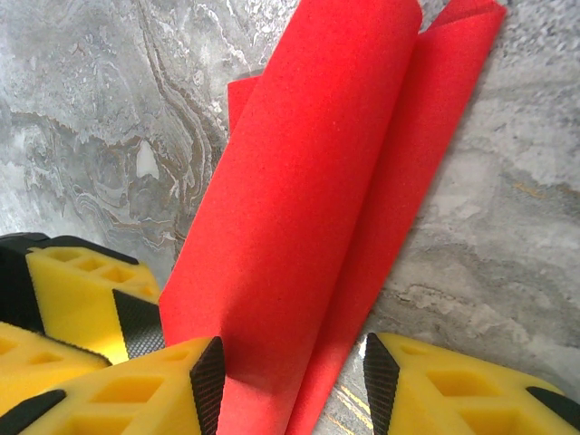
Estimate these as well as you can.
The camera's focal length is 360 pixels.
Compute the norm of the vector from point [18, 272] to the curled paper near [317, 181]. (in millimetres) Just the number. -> 122
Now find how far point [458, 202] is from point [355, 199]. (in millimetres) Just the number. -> 22
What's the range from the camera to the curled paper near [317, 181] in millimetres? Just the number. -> 79
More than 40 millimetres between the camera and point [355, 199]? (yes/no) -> yes
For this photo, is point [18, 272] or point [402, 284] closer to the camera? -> point [402, 284]
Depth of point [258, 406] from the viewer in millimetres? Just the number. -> 101
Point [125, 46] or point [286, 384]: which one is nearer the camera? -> point [286, 384]
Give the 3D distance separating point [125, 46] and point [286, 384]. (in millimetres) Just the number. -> 165
